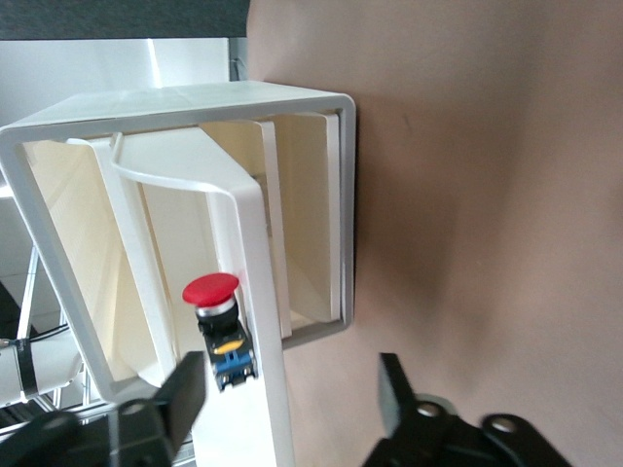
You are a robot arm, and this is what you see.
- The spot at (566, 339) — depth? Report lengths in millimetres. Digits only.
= 201
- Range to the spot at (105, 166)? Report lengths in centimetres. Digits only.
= 28.1
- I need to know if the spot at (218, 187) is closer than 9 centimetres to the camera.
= no
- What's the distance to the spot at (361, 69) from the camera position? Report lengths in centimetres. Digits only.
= 34.6
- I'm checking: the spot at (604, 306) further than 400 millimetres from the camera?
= no
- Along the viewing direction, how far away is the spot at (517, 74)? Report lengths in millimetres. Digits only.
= 200
